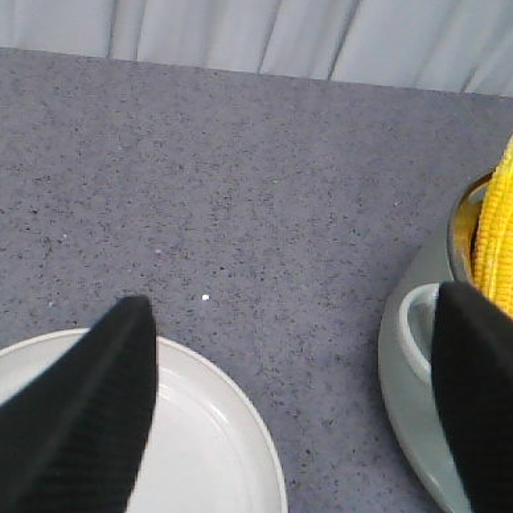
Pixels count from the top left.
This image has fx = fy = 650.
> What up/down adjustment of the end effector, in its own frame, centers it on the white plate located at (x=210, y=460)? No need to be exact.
8 inches down
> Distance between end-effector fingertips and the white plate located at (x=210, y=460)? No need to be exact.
11 inches
